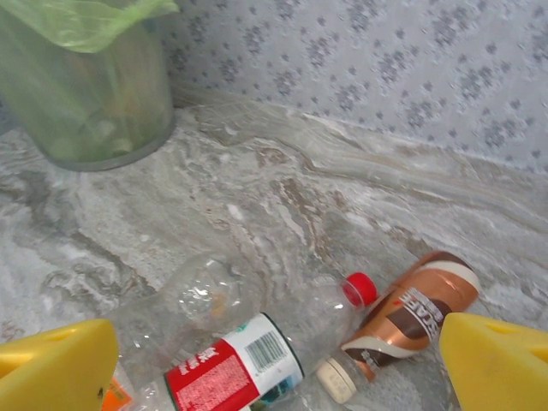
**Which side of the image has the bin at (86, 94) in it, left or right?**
Left.

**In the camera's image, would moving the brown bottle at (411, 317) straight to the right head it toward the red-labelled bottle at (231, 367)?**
No.

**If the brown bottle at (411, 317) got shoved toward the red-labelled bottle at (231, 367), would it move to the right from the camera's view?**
No.

